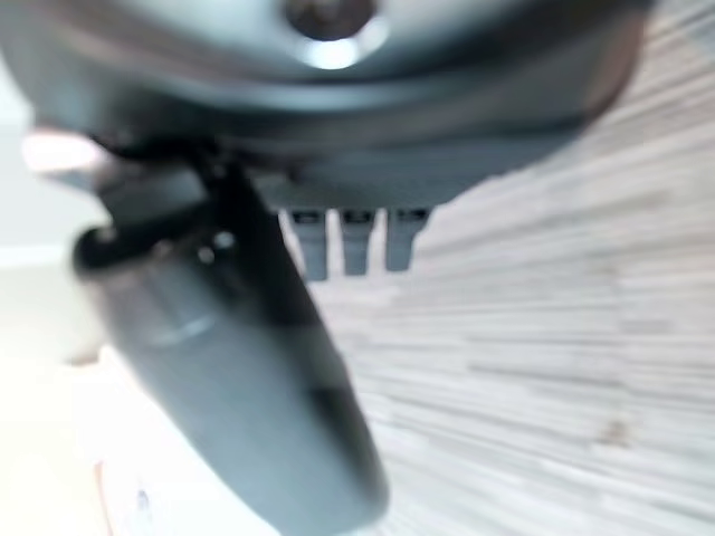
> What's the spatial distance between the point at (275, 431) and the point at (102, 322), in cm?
4.3
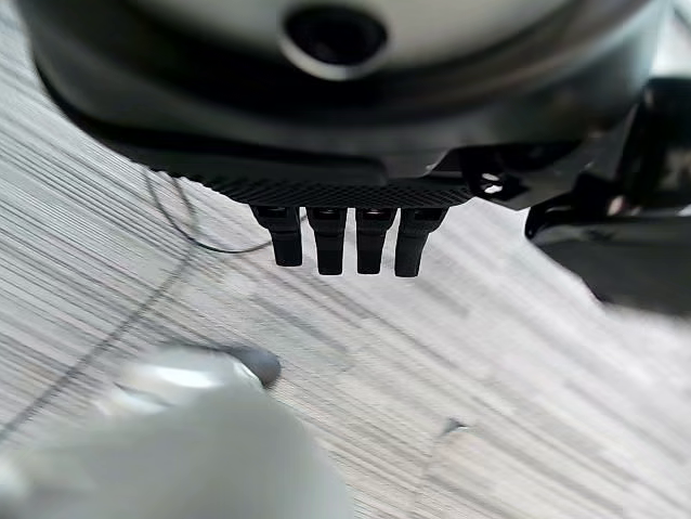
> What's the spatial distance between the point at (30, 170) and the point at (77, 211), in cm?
8.0
